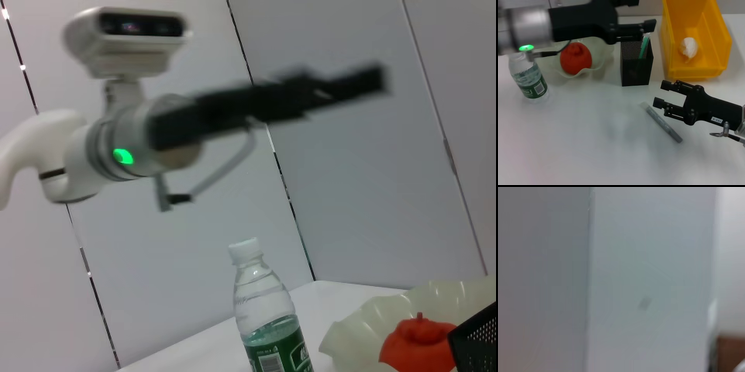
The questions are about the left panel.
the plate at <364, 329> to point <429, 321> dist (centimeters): 9.7
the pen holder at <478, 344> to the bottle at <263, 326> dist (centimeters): 22.6
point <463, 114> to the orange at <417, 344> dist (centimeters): 29.5
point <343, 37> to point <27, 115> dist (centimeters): 53.6
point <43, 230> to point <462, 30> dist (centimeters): 69.4
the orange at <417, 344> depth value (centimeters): 41.7
